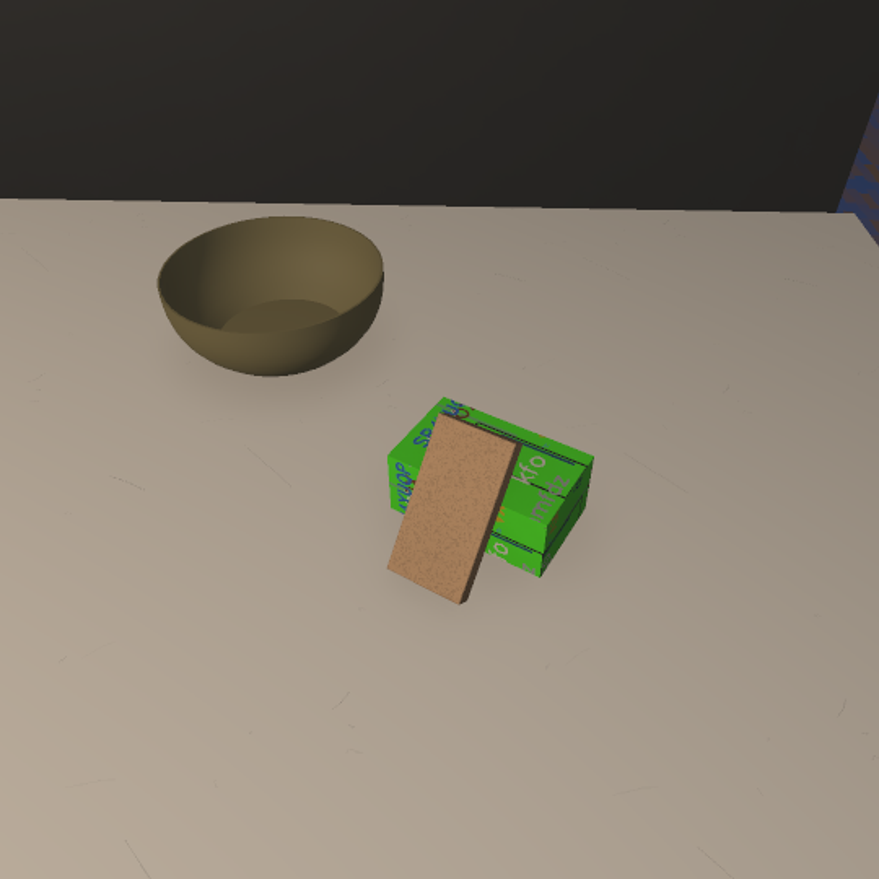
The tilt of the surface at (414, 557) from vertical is 37°.
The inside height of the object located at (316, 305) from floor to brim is 6.2 cm.
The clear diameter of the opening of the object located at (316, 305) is 16.8 cm.
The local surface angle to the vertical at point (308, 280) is 44°.
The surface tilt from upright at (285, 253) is 22°.
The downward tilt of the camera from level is 43°.
